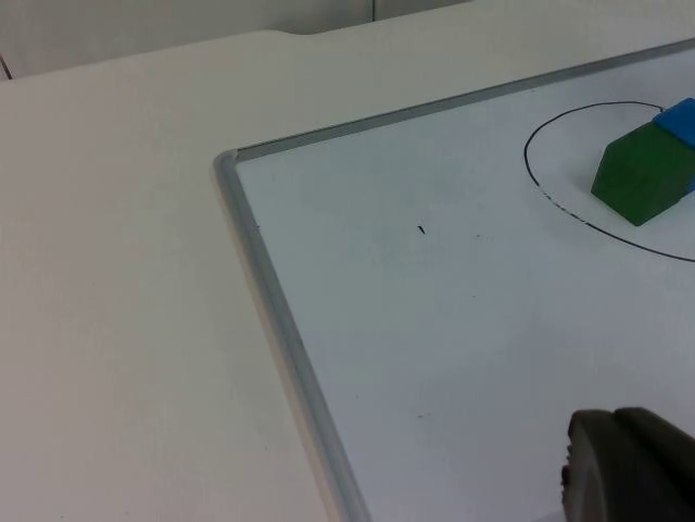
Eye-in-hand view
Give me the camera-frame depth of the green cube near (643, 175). Roughly 50 cm from the viewpoint.
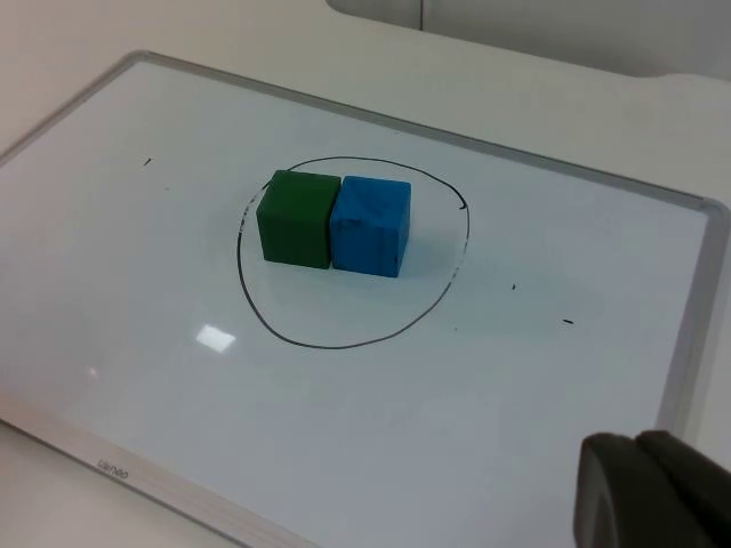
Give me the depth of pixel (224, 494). Roughly 39 cm from the viewpoint.
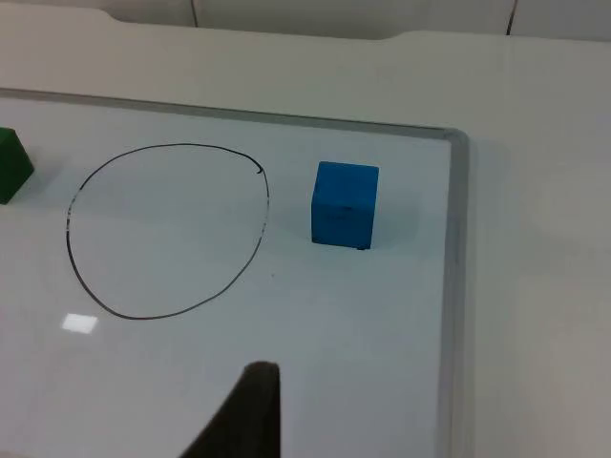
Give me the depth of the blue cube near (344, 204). Roughly 44 cm from the viewpoint.
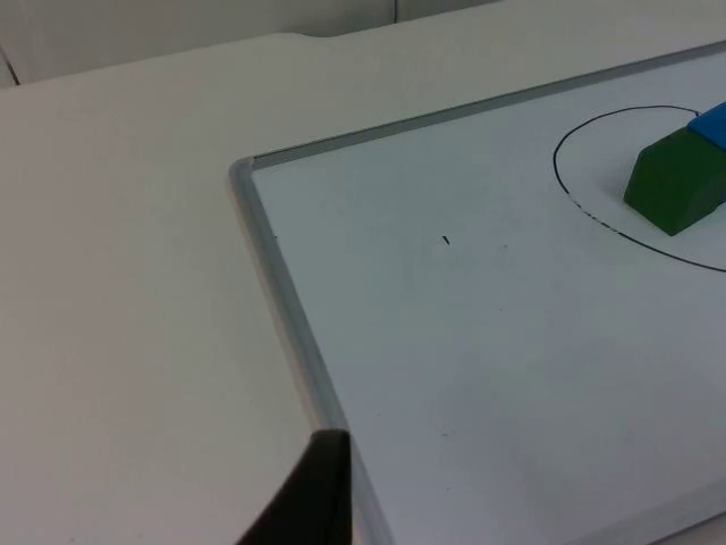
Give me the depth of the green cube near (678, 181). Roughly 50 cm from the viewpoint.
